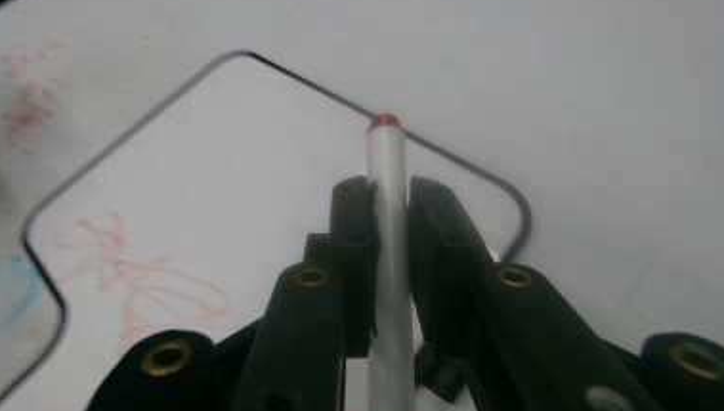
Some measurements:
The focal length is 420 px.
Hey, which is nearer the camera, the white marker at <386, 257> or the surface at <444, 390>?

the white marker at <386, 257>

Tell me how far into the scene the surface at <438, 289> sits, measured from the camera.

about 7.9 cm

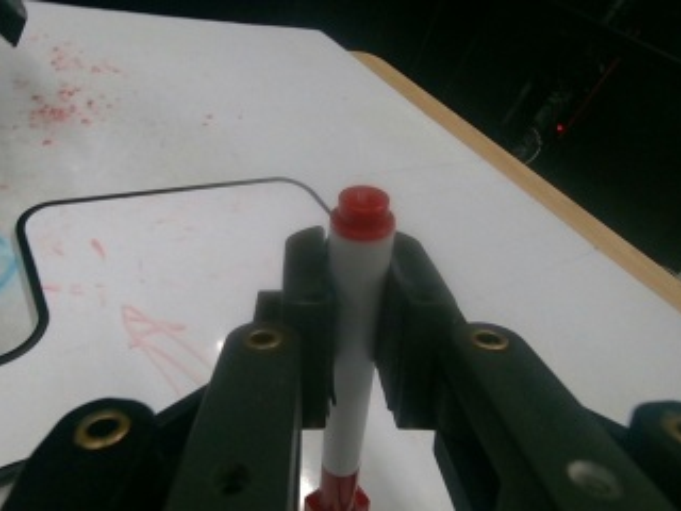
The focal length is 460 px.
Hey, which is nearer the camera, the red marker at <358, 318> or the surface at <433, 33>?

the red marker at <358, 318>

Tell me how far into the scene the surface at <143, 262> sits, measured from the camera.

about 20.1 cm

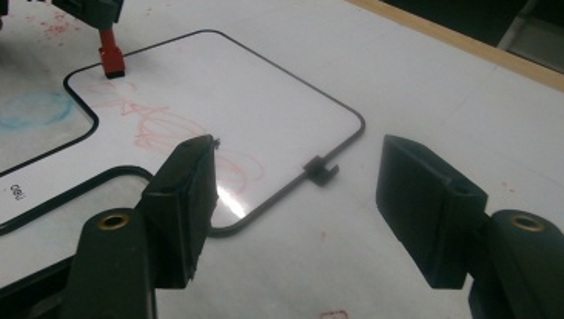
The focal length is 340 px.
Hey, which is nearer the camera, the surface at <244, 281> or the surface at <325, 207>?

the surface at <244, 281>

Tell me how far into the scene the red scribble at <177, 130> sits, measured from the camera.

about 23.7 cm

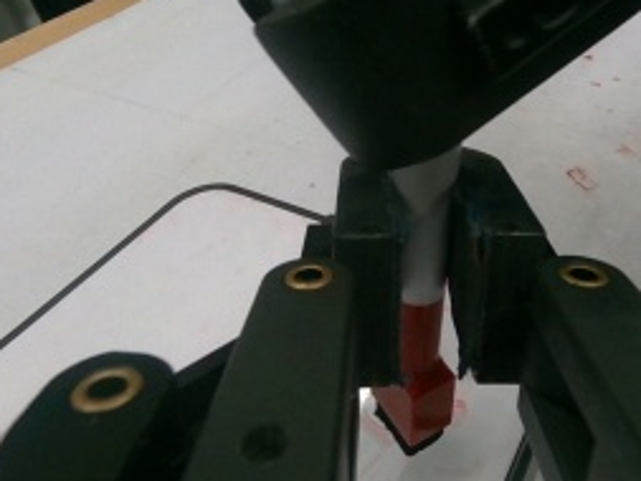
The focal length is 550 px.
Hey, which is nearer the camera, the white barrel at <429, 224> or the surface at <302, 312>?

the surface at <302, 312>

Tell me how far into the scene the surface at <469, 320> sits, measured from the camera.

about 8.1 cm

